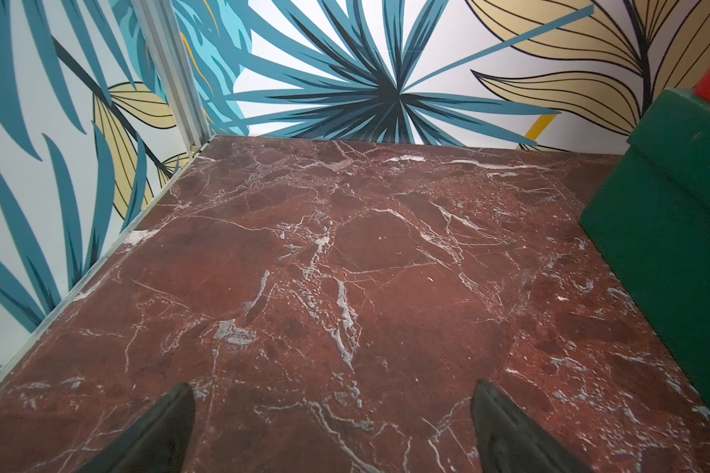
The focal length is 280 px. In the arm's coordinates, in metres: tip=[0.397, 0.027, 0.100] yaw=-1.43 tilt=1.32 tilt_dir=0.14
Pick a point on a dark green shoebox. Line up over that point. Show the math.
Dark green shoebox: pixel (655, 220)
Spot straight below the gripper: (327, 461)
Error right in the picture ~ 0.243 m
Error up in the picture ~ 0.124 m
Picture right, in the arm's axes = (cos(yaw), sin(yaw)) = (cos(-1.43), sin(-1.43)) = (0.140, -0.990)
Picture up, in the arm's axes = (-sin(yaw), cos(yaw)) = (0.990, 0.140)
Move = error right * picture right + error up * picture up = 0.243 * (0.140, -0.990) + 0.124 * (0.990, 0.140) = (0.157, -0.223) m
Goal = tip + move = (0.397, 0.027) + (0.157, -0.223) = (0.554, -0.196) m
Length of the move = sqrt(0.157**2 + (-0.223)**2) = 0.273 m
Already lined up (within 0.02 m)? 0.273 >= 0.02, so no
